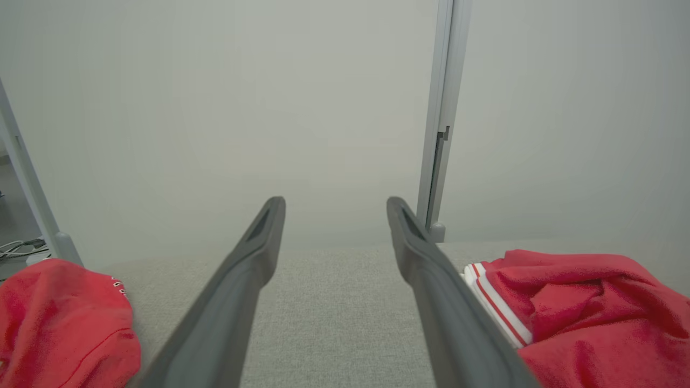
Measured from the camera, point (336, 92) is 584 millimetres away.
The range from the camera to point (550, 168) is 668 millimetres.
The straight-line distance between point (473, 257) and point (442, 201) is 328 millimetres.
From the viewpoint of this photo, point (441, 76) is 580 millimetres away.
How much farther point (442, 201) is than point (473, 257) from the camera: 314 millimetres.
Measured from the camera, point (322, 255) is 405 millimetres away.
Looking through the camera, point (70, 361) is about 187 millimetres away.
